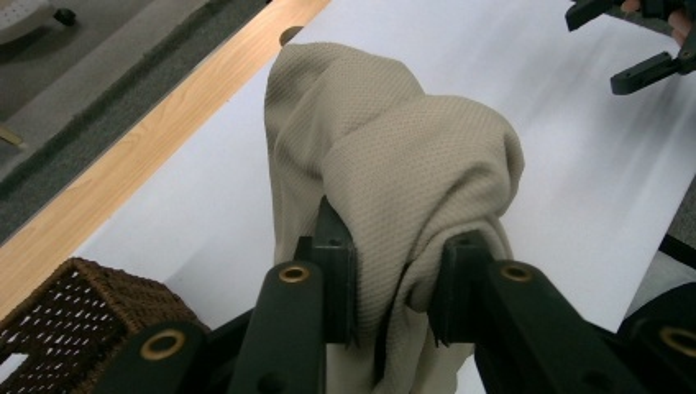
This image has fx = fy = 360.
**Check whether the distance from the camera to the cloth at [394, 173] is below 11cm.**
yep

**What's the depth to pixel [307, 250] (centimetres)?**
about 8.4cm

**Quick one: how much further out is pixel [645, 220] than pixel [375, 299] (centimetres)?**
about 28.5cm

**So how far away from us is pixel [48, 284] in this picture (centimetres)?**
about 26.4cm

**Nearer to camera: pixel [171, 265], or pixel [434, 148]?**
pixel [434, 148]

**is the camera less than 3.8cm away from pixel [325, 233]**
nope

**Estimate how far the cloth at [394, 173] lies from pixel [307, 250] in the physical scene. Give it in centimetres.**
about 2.7cm

